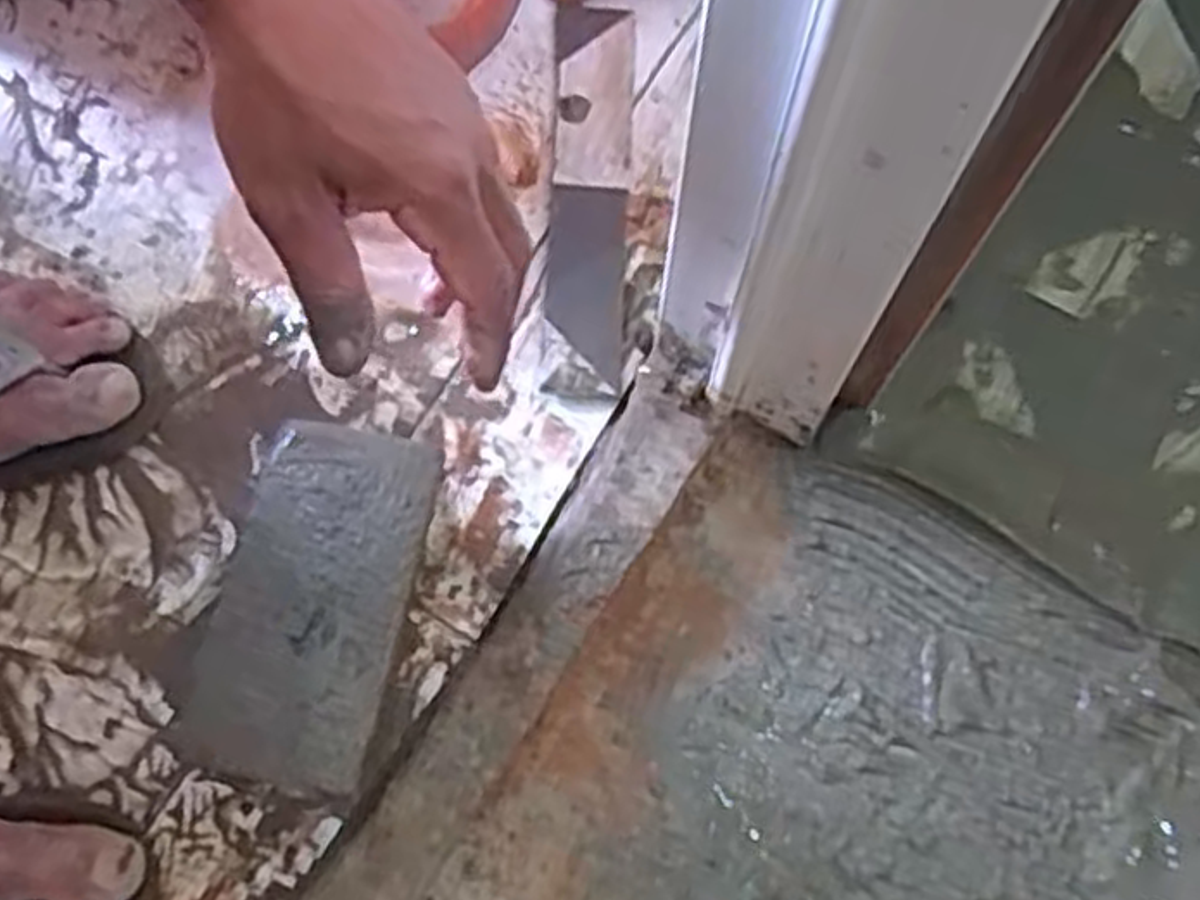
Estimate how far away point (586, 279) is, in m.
0.607
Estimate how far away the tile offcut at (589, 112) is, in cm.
65.0
